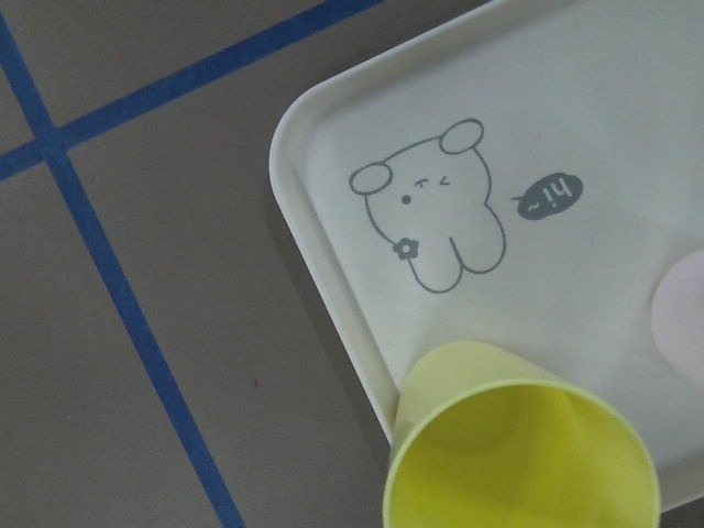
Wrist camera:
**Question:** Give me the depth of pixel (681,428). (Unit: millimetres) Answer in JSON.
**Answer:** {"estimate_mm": 223}

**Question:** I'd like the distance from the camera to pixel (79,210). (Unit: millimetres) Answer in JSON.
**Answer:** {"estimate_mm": 223}

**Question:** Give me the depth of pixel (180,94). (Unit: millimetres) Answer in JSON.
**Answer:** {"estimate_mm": 217}

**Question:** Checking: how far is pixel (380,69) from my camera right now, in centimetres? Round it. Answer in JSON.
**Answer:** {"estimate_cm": 20}

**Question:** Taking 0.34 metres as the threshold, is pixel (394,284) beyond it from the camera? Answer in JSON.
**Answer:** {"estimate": false}

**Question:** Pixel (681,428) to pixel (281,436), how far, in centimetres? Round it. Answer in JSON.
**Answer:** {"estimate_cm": 18}

